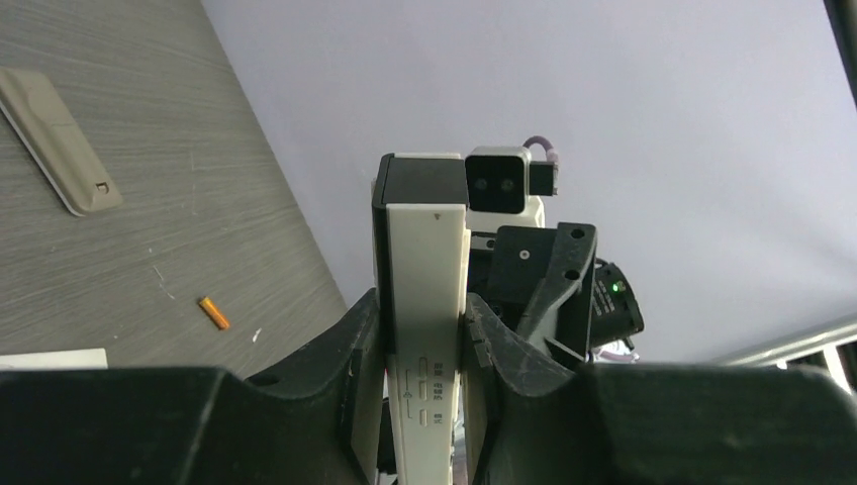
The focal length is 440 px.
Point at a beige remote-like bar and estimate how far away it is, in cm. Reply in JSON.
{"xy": [56, 136], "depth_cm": 36.8}
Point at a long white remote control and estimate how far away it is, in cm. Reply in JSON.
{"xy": [430, 263], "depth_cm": 10.9}
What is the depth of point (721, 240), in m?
0.773
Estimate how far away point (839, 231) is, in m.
0.751
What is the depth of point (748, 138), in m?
0.737
